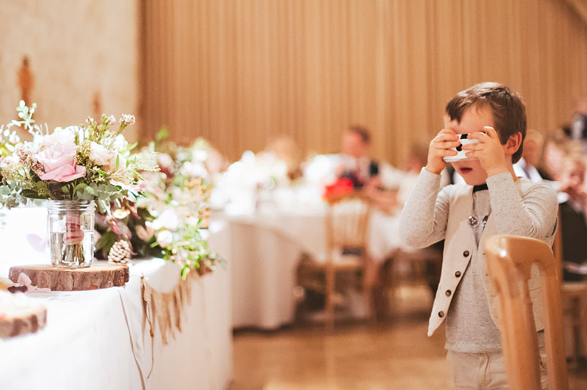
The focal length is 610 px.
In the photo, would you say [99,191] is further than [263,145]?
No

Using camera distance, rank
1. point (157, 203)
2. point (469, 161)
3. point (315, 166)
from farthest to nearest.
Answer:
1. point (315, 166)
2. point (157, 203)
3. point (469, 161)

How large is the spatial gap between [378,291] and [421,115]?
13.6 feet

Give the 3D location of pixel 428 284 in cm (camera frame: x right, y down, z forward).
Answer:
(121, 81, 550)

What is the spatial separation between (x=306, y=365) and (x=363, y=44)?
586 centimetres

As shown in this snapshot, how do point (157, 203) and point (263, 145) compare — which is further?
point (263, 145)

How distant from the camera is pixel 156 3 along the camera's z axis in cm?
852

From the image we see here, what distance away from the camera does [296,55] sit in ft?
28.1

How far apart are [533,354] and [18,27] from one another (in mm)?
4640

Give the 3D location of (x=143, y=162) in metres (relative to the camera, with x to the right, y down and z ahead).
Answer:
(-0.40, -0.09, 1.63)

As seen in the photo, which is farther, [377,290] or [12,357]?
[377,290]

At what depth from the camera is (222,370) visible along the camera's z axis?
3040mm

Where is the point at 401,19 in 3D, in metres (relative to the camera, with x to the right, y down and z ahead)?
(1.53, -2.48, 8.60)

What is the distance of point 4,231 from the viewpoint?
167 cm

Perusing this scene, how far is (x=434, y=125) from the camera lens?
8675mm

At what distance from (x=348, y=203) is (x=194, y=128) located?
4111mm

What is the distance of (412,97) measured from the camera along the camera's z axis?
8667mm

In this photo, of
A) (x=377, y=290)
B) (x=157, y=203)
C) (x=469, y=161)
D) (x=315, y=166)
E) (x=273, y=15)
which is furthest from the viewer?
(x=273, y=15)

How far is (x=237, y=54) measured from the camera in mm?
8587

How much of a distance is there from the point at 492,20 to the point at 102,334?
8.45m

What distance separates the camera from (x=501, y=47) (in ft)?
28.4

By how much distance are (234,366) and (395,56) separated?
6021 mm

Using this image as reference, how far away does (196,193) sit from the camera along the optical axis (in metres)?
2.29
